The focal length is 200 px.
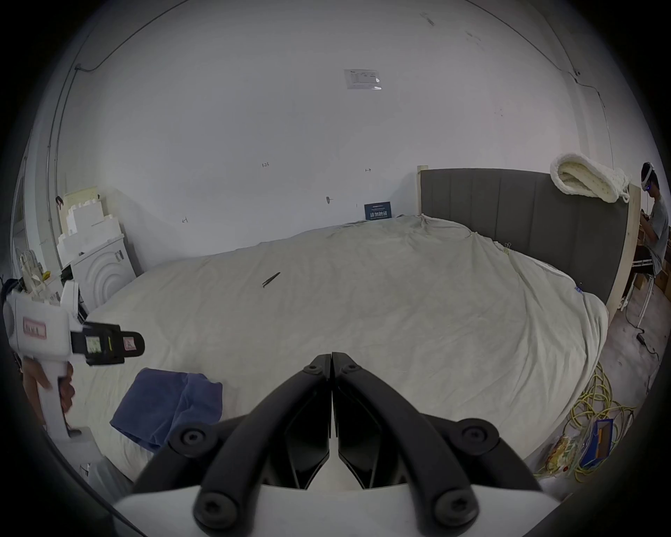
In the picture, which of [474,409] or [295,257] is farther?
[295,257]

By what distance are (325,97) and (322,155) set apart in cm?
38.4

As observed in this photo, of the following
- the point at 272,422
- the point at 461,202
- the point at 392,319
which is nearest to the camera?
the point at 272,422

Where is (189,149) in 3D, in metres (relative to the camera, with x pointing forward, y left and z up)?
(0.895, 0.935, 0.764)

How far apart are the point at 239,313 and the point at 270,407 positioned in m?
0.48

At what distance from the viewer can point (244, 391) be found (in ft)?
0.89

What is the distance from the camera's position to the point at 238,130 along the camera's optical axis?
91.5 cm

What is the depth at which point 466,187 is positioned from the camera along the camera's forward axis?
693 millimetres

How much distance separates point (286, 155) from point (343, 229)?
22.22 inches

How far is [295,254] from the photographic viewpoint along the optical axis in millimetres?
828

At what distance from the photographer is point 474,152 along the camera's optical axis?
1101 millimetres

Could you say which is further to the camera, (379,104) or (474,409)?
(379,104)

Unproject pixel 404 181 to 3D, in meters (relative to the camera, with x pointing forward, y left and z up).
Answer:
(1.168, -0.448, 0.569)

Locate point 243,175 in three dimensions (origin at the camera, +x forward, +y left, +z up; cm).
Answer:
(103.2, 55.9, 56.5)

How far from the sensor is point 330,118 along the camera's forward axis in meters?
0.96

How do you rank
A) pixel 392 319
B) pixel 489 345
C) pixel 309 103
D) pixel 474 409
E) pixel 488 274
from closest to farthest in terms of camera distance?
1. pixel 474 409
2. pixel 489 345
3. pixel 392 319
4. pixel 488 274
5. pixel 309 103

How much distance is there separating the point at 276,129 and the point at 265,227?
61.1 cm

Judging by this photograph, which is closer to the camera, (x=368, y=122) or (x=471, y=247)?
(x=471, y=247)

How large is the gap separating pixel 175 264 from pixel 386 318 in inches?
52.73

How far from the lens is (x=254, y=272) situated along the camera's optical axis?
0.71m

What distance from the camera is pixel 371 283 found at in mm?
529

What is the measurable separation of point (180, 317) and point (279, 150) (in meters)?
1.01

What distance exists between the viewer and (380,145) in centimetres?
106.1
